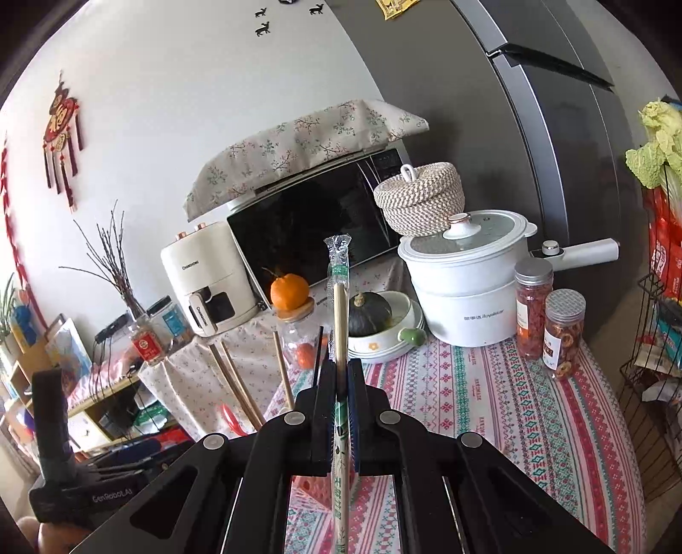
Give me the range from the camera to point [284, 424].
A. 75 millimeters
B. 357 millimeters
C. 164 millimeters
A. 75 millimeters
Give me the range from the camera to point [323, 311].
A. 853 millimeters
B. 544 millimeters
B. 544 millimeters
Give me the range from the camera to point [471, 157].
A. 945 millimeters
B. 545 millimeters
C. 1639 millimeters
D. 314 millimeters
B. 545 millimeters
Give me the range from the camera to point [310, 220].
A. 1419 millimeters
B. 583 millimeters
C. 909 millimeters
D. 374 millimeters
B. 583 millimeters
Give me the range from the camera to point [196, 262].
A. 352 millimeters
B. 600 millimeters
B. 600 millimeters
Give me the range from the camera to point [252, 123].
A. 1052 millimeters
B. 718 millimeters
B. 718 millimeters
